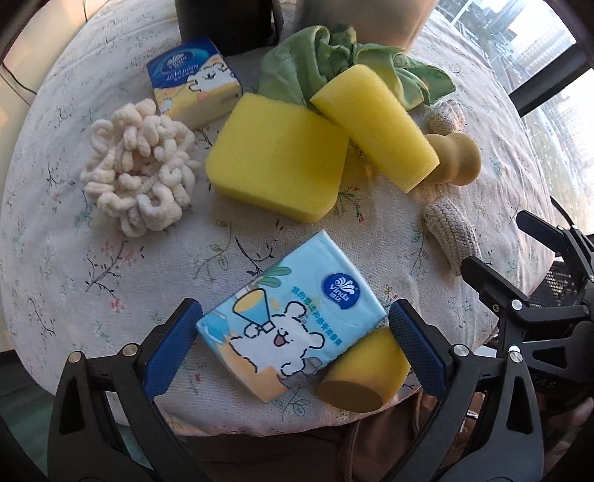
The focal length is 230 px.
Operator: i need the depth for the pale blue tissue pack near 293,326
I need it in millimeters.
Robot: The pale blue tissue pack near 293,326 is at a depth of 94 millimeters.
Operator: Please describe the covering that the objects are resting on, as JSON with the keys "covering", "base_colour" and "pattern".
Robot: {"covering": "tablecloth", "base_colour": "white", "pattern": "floral sprigs"}
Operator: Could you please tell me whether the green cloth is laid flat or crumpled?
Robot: The green cloth is crumpled.
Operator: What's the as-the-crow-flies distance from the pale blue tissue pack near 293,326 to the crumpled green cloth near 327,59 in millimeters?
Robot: The direct distance between the pale blue tissue pack near 293,326 and the crumpled green cloth near 327,59 works out to 154 millimeters.
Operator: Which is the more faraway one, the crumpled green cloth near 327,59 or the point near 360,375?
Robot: For the crumpled green cloth near 327,59 versus the point near 360,375, the deeper object is the crumpled green cloth.
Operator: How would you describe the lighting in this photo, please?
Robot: Natural daylight, brighter near the window
